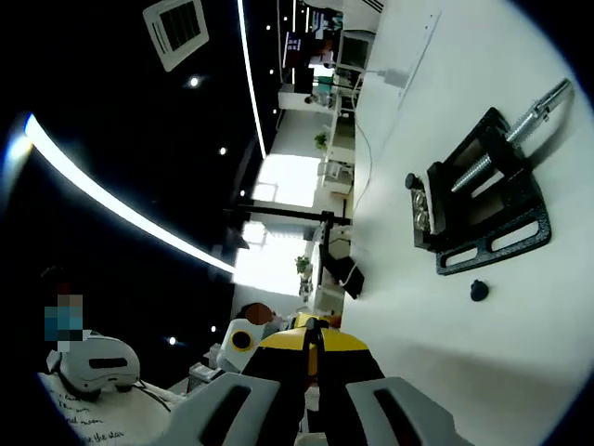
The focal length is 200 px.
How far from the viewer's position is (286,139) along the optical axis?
4.69 m

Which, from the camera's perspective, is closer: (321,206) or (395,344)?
(395,344)

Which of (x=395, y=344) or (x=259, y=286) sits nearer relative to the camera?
(x=395, y=344)

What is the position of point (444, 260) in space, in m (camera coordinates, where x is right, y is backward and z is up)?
(0.162, -0.191, -0.030)

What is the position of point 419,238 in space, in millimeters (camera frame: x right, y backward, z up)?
(125, -193, -4)

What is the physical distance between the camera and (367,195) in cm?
60.4

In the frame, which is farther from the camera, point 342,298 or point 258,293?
point 258,293

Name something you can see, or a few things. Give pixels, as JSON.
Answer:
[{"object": "vise", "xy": [483, 218]}]

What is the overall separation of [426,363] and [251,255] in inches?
173.00

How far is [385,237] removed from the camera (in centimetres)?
40.5

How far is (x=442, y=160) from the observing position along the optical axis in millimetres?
211

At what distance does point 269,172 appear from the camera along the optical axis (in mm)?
4619

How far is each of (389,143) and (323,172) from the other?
12.755 feet

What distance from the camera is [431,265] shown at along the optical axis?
0.22m

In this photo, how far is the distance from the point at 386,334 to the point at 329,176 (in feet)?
13.88

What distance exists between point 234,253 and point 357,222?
4.12 m

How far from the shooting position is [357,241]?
2.106ft

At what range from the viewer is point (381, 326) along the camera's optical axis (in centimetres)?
32.7
